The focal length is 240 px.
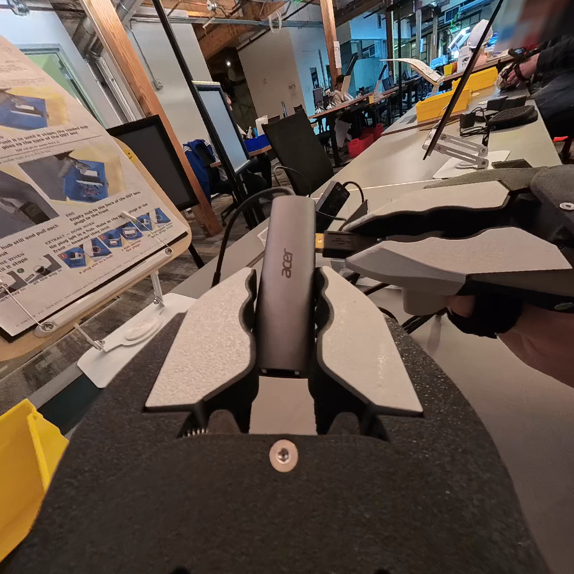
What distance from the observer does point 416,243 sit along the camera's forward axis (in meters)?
0.12

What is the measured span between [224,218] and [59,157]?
3340 mm

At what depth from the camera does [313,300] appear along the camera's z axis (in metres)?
0.12

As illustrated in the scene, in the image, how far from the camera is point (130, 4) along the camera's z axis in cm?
268.7

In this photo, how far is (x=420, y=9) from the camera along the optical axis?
4.85m

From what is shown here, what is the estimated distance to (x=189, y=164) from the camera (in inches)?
122.64

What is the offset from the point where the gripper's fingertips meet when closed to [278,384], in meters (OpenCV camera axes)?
(-0.010, 0.133, 0.165)

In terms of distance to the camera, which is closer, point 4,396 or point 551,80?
point 551,80

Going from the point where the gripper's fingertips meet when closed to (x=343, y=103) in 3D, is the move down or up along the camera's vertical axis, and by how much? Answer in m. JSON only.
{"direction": "up", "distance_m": 3.013}

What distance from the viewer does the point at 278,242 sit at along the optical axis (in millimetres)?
133

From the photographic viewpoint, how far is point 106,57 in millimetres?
3481

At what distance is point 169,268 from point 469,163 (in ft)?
9.31

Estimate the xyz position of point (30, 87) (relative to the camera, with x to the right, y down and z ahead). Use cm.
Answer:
(-39.9, -31.0, 37.5)

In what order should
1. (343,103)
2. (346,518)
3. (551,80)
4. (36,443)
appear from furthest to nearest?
1. (343,103)
2. (551,80)
3. (36,443)
4. (346,518)

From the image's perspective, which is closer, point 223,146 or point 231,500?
point 231,500

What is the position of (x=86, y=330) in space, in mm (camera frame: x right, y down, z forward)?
(-1808, 389, 2169)

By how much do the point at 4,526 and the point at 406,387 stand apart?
453 mm

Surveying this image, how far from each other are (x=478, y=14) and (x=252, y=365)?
748.8 centimetres

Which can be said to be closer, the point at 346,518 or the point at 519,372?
the point at 346,518

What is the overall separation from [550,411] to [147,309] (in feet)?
2.16

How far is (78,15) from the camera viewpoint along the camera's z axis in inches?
115.97

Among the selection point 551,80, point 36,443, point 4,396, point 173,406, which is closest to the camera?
point 173,406

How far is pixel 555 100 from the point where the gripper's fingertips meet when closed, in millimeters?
2154

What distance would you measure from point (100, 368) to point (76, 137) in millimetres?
388

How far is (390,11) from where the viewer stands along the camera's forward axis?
489.7 centimetres

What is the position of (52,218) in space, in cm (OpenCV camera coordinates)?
(-33.6, -9.8, 34.5)

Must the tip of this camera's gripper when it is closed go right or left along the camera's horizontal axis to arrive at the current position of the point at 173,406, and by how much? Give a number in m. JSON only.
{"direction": "left", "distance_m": 0.028}
